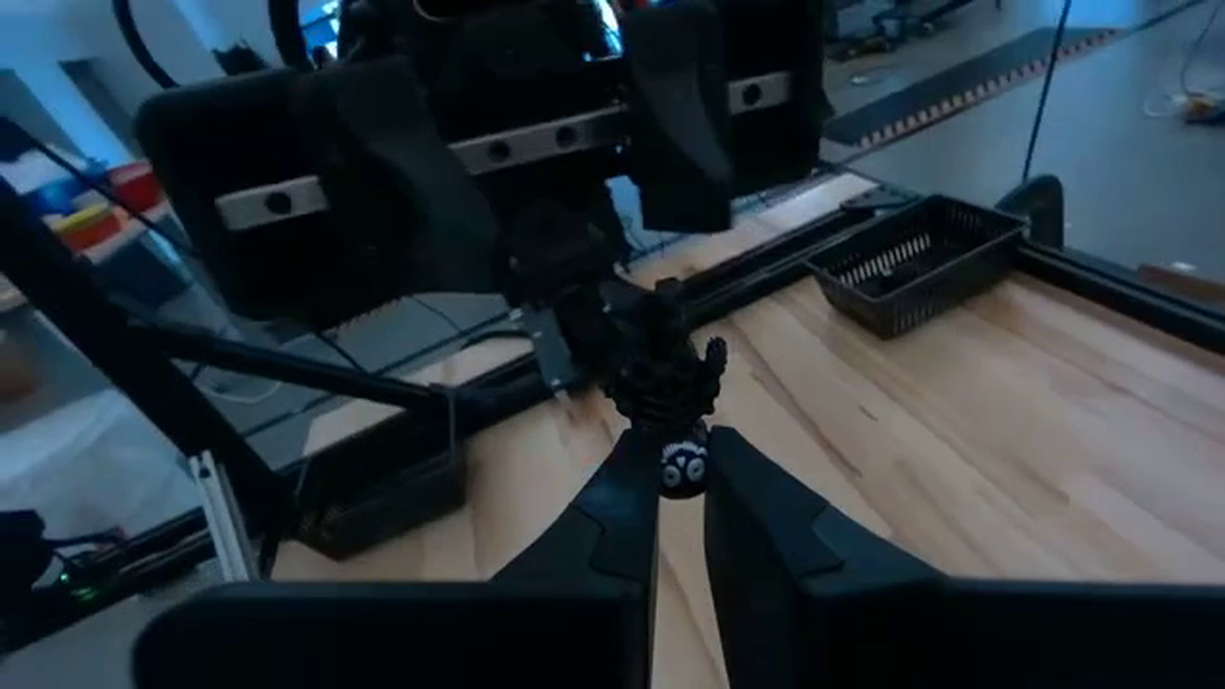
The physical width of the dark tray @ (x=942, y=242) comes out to 16 cm.
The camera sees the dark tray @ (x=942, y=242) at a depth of 60 cm.
